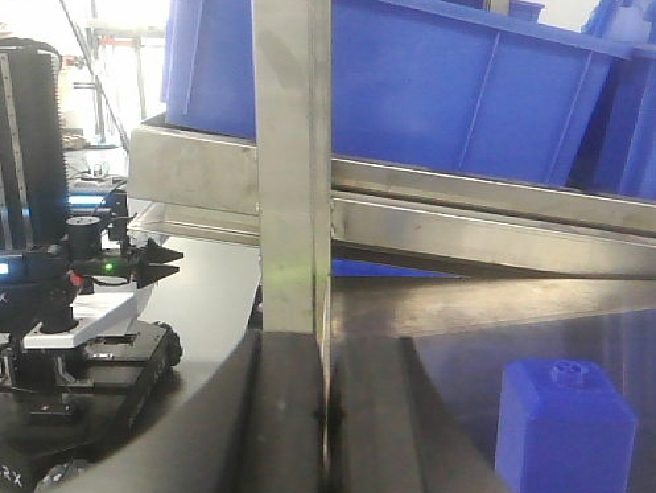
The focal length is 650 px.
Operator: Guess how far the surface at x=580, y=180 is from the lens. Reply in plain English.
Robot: About 733 millimeters.
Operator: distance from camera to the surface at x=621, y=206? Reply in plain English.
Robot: Depth: 628 millimeters.
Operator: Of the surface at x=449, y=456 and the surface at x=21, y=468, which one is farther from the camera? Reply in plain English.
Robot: Probably the surface at x=21, y=468.
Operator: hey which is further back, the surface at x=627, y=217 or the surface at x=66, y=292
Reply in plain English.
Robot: The surface at x=66, y=292, it's more distant.
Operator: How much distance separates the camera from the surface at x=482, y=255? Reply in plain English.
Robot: Around 597 millimeters.
